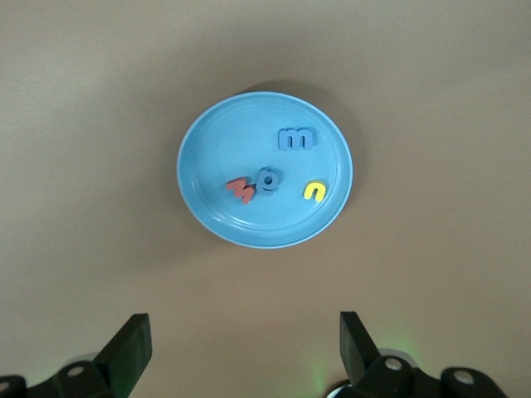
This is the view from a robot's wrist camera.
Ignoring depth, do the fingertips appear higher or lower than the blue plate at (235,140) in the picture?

lower

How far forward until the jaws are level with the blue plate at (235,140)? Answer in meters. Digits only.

0.213

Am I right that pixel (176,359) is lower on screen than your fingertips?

yes

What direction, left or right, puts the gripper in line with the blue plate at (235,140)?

left

